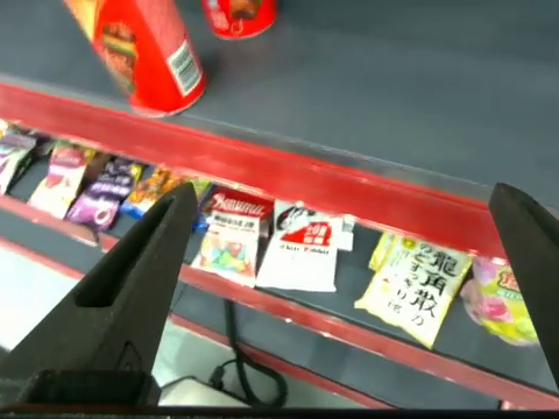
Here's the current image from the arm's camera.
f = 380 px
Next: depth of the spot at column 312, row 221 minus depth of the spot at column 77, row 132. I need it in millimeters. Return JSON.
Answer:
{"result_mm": 293}
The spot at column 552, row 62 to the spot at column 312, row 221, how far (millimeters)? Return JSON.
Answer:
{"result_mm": 431}
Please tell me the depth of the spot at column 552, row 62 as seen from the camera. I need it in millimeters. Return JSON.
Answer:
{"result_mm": 281}
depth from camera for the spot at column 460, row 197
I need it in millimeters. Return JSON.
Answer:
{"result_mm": 231}
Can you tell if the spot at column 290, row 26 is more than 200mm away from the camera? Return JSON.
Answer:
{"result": true}
